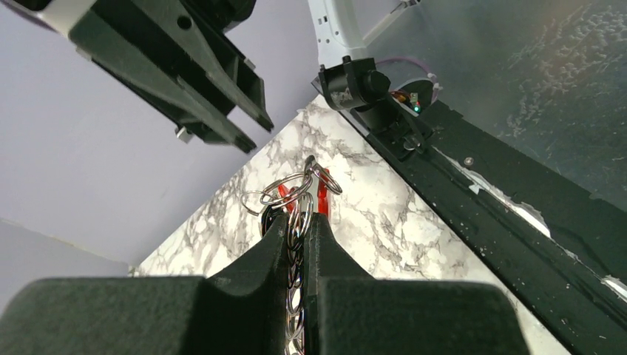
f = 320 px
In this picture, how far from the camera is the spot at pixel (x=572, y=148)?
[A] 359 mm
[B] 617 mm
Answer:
[A] 359 mm
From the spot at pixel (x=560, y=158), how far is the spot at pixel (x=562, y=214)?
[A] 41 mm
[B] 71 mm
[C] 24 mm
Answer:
[B] 71 mm
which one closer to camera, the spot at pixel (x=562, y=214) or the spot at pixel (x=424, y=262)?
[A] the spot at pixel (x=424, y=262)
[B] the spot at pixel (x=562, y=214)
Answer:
[B] the spot at pixel (x=562, y=214)
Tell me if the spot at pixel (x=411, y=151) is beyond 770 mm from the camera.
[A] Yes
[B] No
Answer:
[B] No
